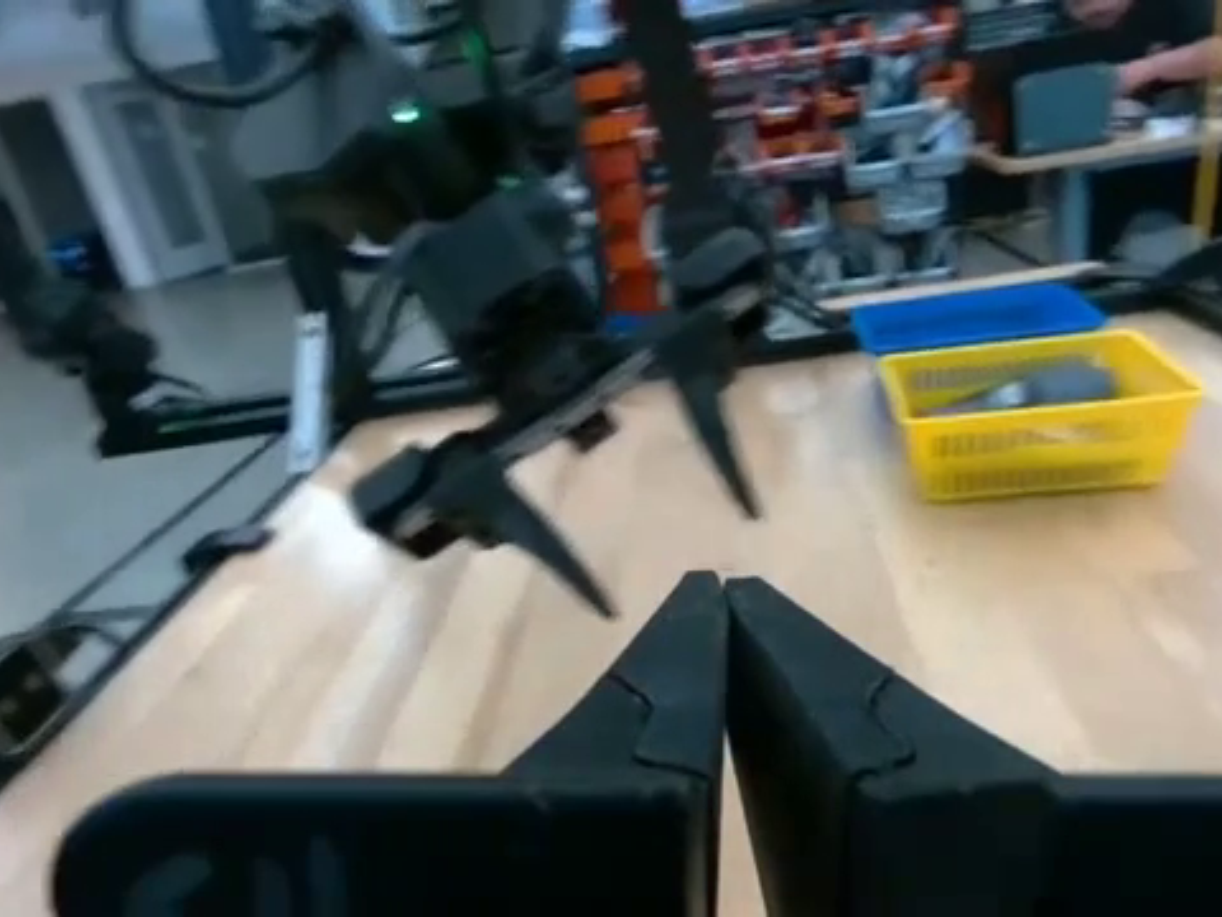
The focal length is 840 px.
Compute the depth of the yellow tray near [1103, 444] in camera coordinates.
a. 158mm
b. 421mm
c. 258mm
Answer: b. 421mm
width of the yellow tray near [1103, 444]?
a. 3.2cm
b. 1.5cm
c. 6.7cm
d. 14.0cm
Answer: d. 14.0cm
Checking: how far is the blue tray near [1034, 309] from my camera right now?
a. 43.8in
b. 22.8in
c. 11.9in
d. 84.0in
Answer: b. 22.8in
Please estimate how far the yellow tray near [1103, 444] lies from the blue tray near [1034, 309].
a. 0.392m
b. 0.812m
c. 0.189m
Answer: c. 0.189m
